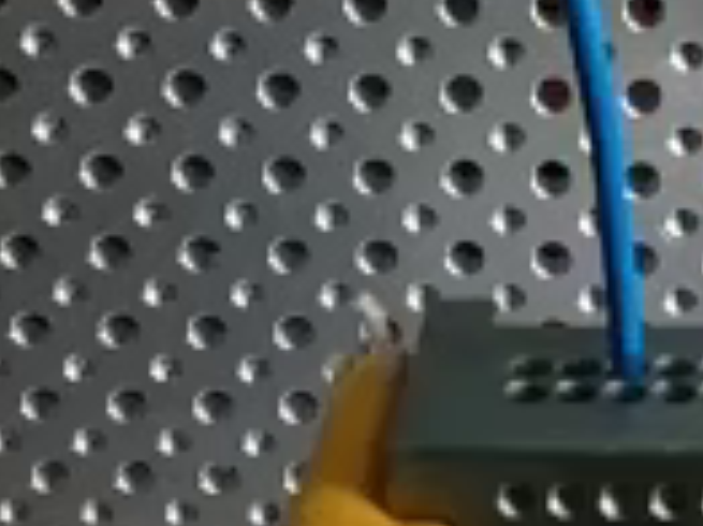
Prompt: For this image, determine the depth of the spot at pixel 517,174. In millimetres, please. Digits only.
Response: 362

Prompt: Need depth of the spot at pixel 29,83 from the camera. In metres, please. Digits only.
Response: 0.370

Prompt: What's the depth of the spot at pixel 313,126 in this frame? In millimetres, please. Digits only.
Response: 366

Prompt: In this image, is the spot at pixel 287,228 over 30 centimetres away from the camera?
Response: yes

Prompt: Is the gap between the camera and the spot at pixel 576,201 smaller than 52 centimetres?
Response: yes

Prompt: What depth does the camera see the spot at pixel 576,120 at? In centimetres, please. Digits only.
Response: 35.4

